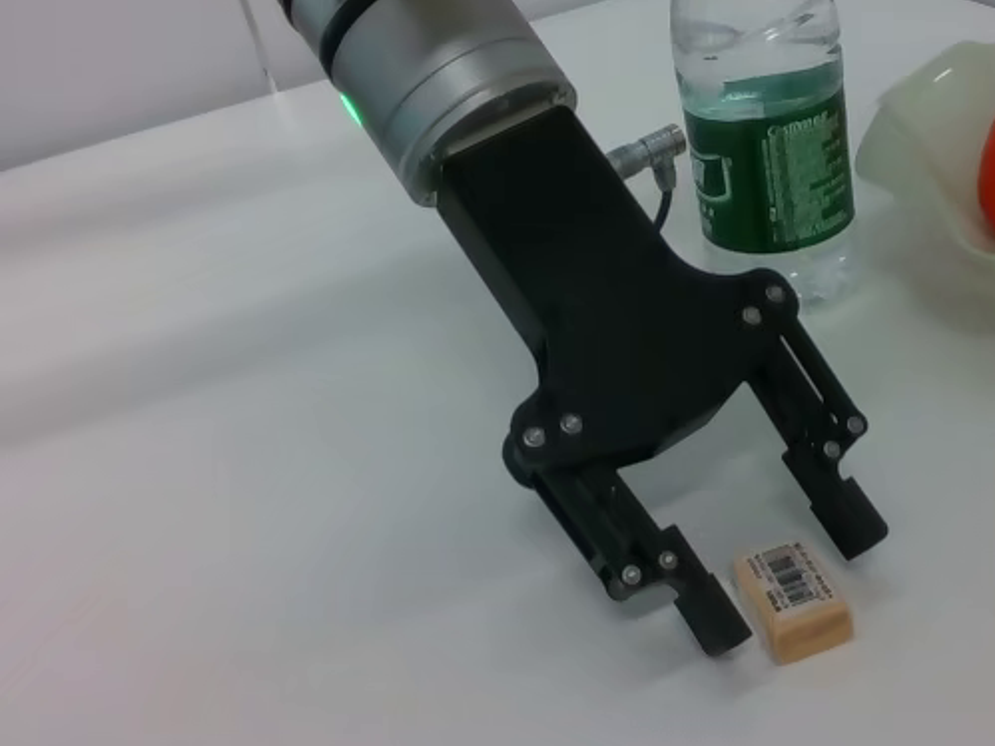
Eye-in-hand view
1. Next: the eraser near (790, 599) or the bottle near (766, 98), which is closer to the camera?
The eraser
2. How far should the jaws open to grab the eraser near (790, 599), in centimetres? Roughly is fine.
Approx. 2 cm
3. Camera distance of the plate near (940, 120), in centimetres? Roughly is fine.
Approx. 49 cm
